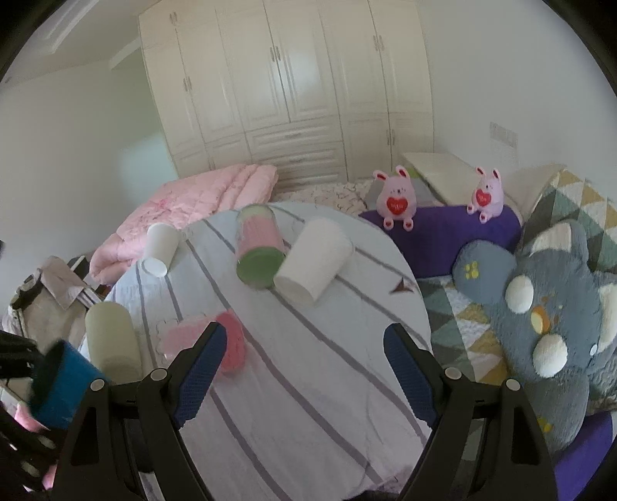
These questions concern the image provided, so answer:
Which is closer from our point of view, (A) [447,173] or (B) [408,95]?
(A) [447,173]

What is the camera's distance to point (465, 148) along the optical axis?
113.7 centimetres

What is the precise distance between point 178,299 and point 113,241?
1.053 meters

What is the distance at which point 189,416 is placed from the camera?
65 mm

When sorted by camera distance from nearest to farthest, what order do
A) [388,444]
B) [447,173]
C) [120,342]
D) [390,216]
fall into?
[388,444] < [120,342] < [390,216] < [447,173]

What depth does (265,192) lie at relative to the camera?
1.287 m

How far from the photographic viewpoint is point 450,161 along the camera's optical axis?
48.48 inches

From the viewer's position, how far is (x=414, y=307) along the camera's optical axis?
0.243 meters

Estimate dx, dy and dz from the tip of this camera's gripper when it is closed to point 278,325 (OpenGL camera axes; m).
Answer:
(-0.029, -0.031, -0.128)

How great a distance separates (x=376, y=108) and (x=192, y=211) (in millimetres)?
1542

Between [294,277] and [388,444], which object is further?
[294,277]

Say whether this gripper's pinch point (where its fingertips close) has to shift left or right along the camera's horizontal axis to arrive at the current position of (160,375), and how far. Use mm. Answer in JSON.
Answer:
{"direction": "left", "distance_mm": 53}

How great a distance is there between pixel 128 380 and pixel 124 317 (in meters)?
0.087

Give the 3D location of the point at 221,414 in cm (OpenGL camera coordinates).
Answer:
(-7.7, -14.1, -18.1)

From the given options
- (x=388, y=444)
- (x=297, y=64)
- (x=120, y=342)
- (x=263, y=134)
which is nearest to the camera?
(x=388, y=444)

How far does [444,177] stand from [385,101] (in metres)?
0.920

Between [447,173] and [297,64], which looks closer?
[447,173]

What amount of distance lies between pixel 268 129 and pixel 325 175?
0.630m

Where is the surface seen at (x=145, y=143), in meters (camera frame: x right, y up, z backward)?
(-1.983, 1.518, -2.205)

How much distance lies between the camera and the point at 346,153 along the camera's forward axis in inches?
70.74

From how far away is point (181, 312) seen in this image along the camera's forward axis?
0.298m

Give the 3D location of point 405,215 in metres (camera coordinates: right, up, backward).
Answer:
(0.268, 0.130, -0.582)

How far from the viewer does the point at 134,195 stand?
7.296 feet

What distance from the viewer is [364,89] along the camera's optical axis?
1422mm

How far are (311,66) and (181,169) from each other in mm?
1515

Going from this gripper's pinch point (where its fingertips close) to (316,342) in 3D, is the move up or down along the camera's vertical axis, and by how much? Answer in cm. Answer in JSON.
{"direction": "down", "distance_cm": 4.2}

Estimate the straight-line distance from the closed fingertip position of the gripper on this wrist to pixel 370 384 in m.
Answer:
0.106
